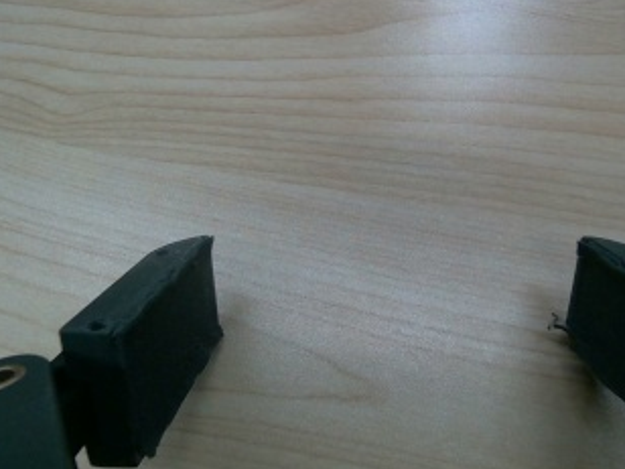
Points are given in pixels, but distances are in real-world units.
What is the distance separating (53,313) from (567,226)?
0.431ft

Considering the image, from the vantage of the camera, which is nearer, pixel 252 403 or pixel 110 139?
pixel 252 403

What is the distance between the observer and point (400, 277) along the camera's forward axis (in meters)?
0.108

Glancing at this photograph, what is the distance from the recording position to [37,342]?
11.1 cm

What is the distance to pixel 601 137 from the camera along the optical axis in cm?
12.1

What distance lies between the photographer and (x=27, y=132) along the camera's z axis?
14.3cm

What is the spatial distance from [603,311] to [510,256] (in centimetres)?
3.5

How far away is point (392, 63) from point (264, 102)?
44 mm

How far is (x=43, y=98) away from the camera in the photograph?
0.150m

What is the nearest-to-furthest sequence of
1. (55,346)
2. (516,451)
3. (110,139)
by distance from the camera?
1. (516,451)
2. (55,346)
3. (110,139)

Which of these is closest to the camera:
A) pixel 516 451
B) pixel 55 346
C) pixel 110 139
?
pixel 516 451

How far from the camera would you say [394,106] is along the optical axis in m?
0.134

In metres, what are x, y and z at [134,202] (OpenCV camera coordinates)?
(-0.049, -0.009, 0.127)

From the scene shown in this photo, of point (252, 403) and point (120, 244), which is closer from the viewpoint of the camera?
point (252, 403)

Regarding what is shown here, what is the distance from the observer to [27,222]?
0.127 metres

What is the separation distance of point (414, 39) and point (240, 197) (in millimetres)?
82

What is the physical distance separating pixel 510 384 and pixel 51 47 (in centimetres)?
17.9

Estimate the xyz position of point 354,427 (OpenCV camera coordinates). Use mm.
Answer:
(9, 41, 94)

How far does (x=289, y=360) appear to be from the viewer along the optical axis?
0.102 metres

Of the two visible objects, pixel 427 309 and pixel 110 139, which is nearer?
pixel 427 309

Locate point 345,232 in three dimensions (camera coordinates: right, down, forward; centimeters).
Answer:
(0.9, -0.1, 11.6)

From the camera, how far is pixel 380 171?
0.404 feet

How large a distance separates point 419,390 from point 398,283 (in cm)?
2.6
